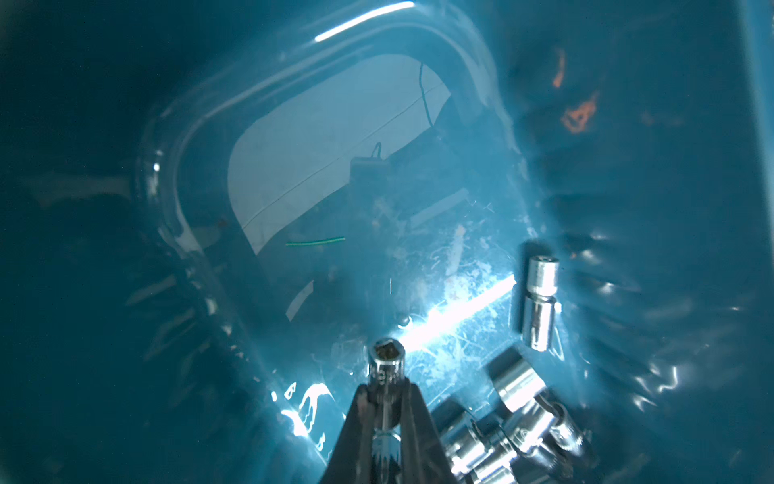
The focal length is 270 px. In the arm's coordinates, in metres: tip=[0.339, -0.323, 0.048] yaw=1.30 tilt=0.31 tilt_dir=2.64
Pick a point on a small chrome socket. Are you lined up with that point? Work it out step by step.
Small chrome socket: at (387, 363)
Spot straight below the gripper: (386, 394)
Offset right in the picture ~ 0.000 m
Offset up in the picture ~ 0.016 m
Picture right, in the arm's axes = (cos(yaw), sin(yaw)) = (cos(1.30), sin(1.30)) = (0.267, 0.964)
Picture up, in the arm's axes = (-sin(yaw), cos(yaw)) = (-0.964, 0.267)
Move = offset right * picture right + offset up * picture up = 0.000 * (0.267, 0.964) + 0.016 * (-0.964, 0.267) = (-0.015, 0.004) m
Target = tip + move = (0.339, -0.323) + (-0.015, 0.004) = (0.324, -0.319) m
Length of the move = sqrt((-0.015)**2 + 0.004**2) = 0.016 m
Lined up (within 0.02 m)? 0.016 < 0.02, so yes
